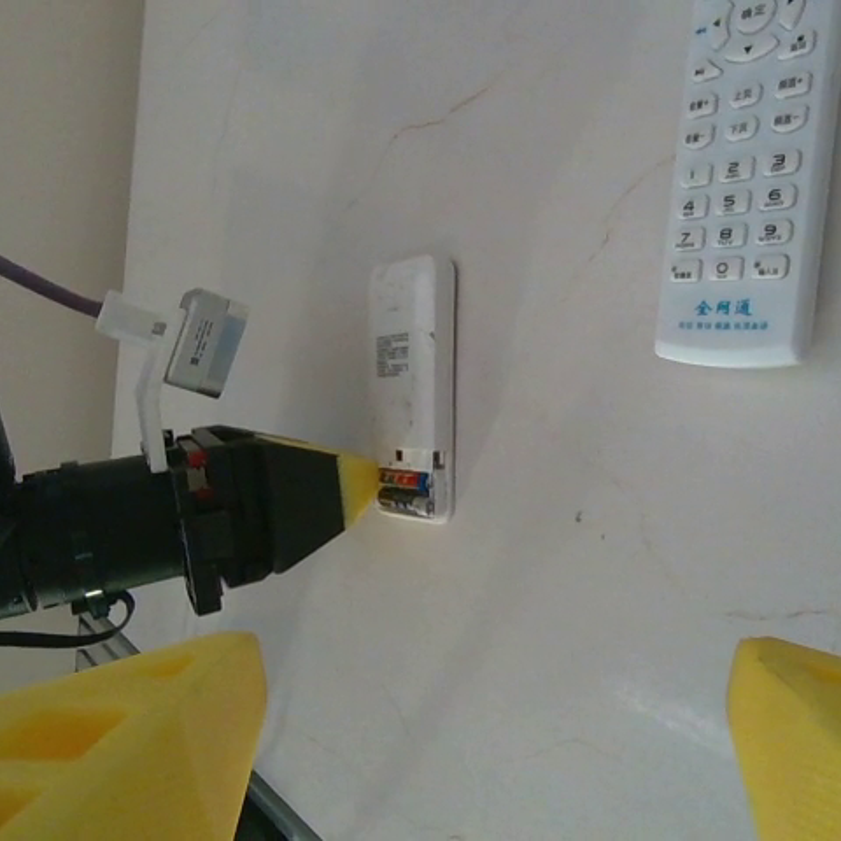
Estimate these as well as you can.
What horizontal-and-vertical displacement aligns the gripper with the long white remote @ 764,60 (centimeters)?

8.3 cm to the right, 7.7 cm up

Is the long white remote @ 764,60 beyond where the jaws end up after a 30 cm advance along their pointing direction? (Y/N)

N

